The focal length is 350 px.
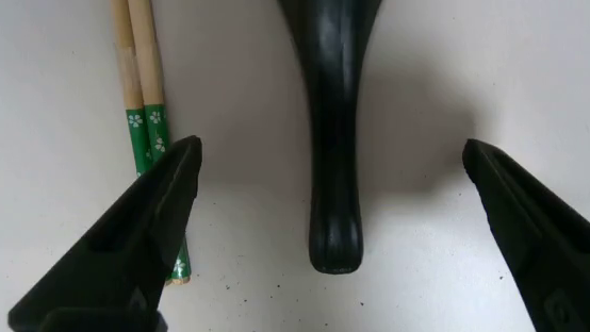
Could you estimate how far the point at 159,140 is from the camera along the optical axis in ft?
0.454

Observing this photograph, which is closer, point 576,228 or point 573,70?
point 576,228

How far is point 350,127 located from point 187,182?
0.060 metres

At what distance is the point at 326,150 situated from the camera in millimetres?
130

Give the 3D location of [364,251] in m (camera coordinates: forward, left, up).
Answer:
(0.149, -0.030, -0.037)

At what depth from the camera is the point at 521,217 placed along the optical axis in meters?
0.087

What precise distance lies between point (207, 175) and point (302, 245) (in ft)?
0.165

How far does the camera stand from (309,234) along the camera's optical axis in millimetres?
144

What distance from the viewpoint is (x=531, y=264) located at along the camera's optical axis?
8.4 centimetres

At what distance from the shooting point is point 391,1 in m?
0.122

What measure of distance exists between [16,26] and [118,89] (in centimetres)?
4.4

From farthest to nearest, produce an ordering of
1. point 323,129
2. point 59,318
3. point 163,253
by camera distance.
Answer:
point 323,129, point 163,253, point 59,318

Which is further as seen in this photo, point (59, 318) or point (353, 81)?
point (353, 81)

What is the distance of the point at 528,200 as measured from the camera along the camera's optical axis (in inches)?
3.46

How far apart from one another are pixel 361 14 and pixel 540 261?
0.292ft

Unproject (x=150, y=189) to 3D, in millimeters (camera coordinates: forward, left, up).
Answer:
(94, 38, -6)

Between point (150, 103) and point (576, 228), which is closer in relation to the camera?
point (576, 228)

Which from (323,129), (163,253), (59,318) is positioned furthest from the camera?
(323,129)

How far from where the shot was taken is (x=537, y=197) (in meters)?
0.088

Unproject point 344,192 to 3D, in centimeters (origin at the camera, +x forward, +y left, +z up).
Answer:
(13.3, -1.9, -1.0)

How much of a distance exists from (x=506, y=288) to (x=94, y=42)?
19.8 centimetres

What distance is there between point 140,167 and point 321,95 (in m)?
0.077

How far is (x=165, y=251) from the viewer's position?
93mm
